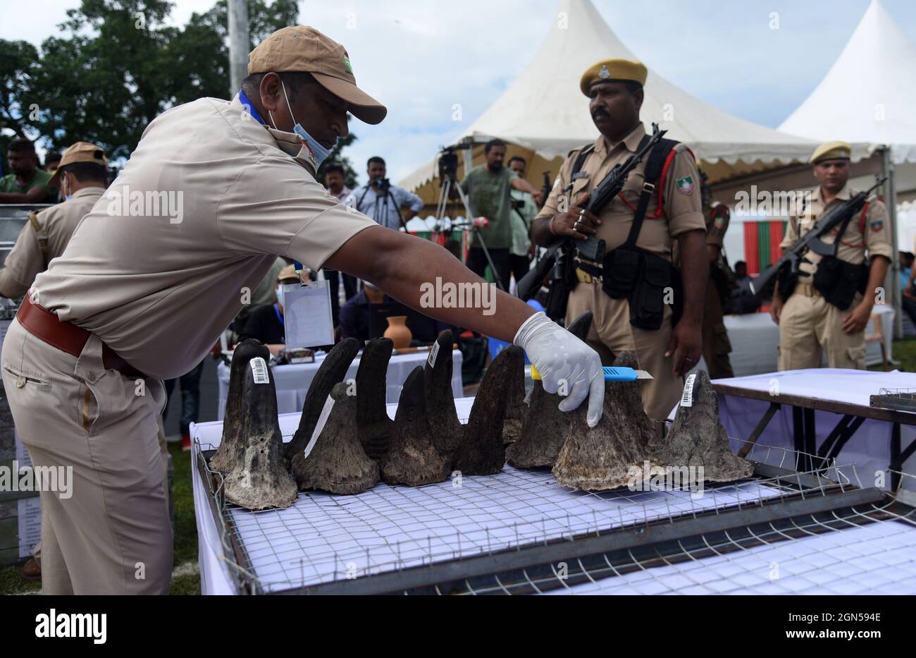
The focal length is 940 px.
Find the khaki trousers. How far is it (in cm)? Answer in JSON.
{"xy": [630, 338], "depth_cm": 278.1}
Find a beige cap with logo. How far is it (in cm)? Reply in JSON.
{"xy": [316, 63], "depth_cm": 180.8}
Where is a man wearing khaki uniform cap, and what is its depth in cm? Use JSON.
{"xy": [619, 230], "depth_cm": 282.2}
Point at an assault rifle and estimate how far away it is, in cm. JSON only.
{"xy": [595, 208], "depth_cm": 281.6}
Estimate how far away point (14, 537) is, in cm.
314.5
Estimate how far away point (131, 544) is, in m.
1.868
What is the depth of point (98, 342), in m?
1.822
